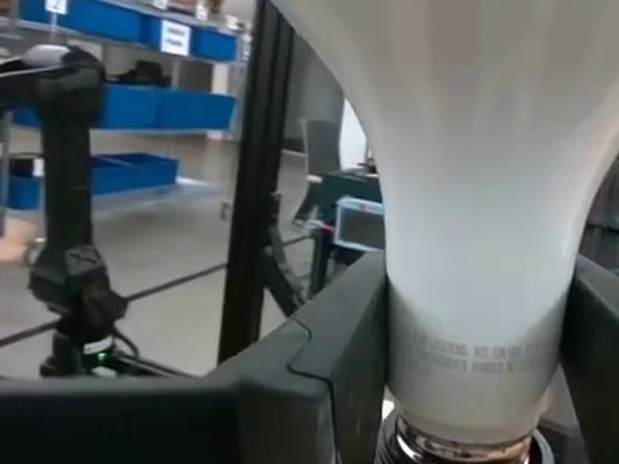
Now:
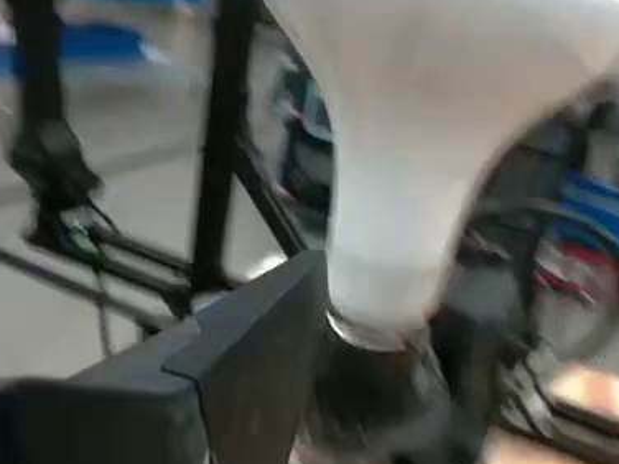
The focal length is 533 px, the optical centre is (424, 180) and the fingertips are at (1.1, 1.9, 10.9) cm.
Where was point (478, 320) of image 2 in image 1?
[568, 432]
